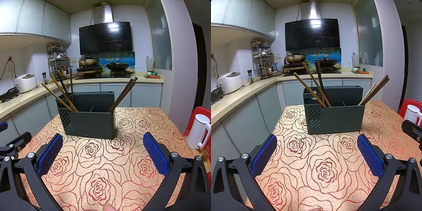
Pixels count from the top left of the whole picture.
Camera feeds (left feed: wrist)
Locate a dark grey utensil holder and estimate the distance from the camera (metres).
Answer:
[91,123], 0.342 metres

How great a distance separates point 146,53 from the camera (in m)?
1.369

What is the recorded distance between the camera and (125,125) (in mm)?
438

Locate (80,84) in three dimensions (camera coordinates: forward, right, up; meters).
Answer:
(1.219, -0.322, 0.267)

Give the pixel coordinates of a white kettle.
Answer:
(199, 131)

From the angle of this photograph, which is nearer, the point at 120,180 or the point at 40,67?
the point at 120,180

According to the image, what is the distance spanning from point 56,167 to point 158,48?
150.6 cm

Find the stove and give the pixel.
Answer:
[106, 76]

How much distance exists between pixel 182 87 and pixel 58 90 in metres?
1.318

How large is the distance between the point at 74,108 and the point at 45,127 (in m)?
0.253

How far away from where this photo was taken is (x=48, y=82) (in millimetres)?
1229

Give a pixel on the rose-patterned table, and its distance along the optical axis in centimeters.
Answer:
[100, 170], 23.4 centimeters

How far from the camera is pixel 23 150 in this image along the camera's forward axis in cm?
27.7

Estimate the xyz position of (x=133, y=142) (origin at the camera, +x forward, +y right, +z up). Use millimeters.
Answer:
(333, 101, -132)

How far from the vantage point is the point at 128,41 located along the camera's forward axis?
126.6 centimetres

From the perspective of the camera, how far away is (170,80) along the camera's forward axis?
2.605 ft

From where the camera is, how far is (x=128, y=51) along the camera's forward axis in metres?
1.333

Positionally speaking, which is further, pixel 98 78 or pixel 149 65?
pixel 149 65

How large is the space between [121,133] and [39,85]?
1.261 meters

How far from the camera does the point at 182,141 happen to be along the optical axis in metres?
0.286

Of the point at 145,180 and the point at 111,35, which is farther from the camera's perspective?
the point at 111,35
